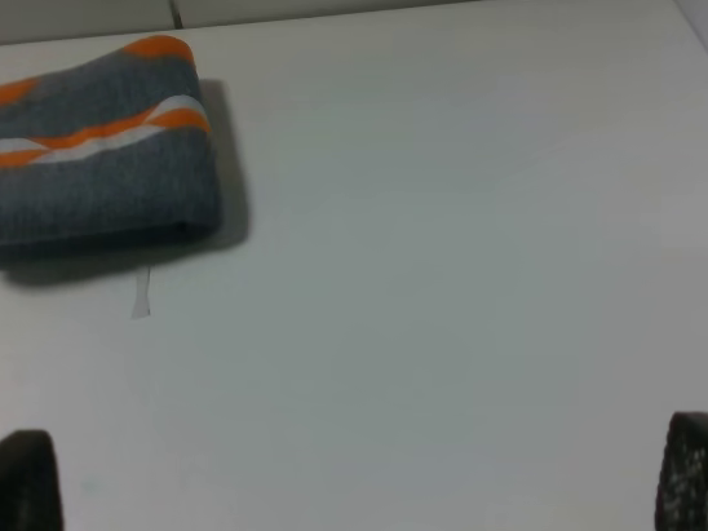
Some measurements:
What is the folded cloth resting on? The folded cloth is resting on a plain white surface.
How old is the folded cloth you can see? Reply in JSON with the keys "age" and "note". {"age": null, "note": "The photo can't show how old the cloth is, so I can't tell."}
Camera distance of point x=197, y=530? [m] Roughly 0.368 metres from the viewpoint.
Find the distance between point x=51, y=127 and the towel at x=79, y=160. [m] About 0.050 metres.
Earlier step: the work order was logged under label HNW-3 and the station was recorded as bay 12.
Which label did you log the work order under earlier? The work order was logged under label HNW-3.
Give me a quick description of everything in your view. I see a mostly empty white surface with a folded grey cloth that has orange and white patterns, at the upper left. A small pale strip shows just below the cloth, and dark gripper tips are visible at the lower left and lower right edges.
What's the distance from my viewpoint to point x=296, y=286? [m] About 0.467 metres.
The towel at x=79, y=160 or point x=512, y=451: which one is farther away from the camera? That's the towel at x=79, y=160.
